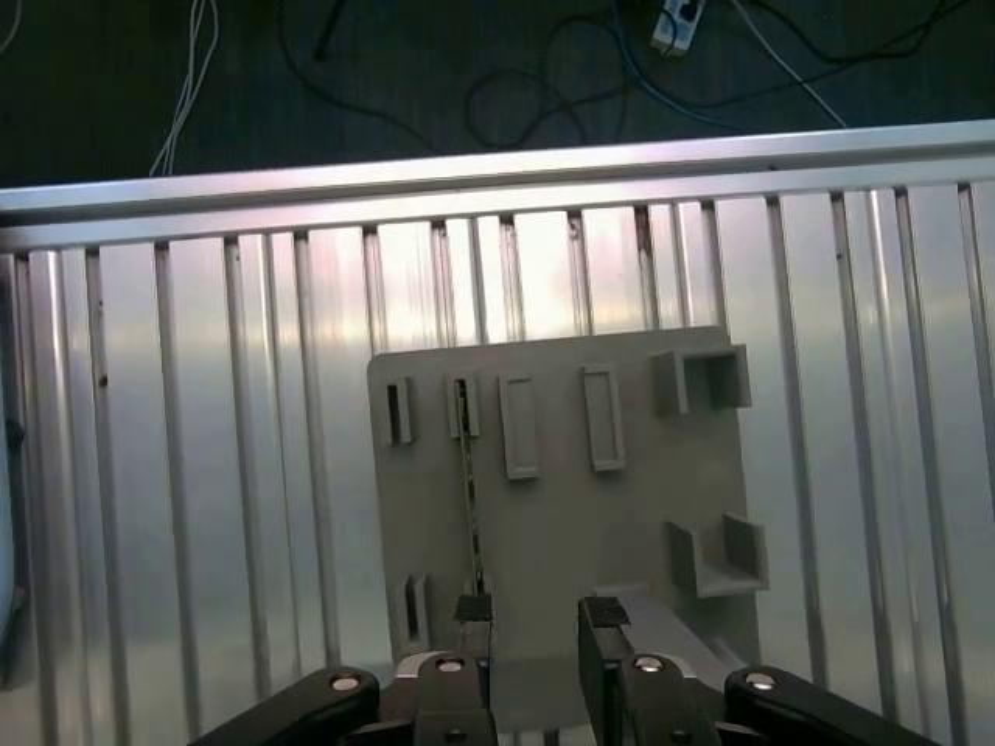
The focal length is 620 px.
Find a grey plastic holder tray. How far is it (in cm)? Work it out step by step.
Pixel: (607, 435)
Edges: (384, 547), (744, 515)
Size in the image = sqrt((744 - 384)**2 + (547 - 515)**2) = 361 px
Real size ~ 20.3 cm
Depth = focal length * real size / size in the image = 620 * 20.3 / 361 = 34.9 cm
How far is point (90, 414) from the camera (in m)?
0.35
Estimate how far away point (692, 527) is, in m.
0.35
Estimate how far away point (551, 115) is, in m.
1.19
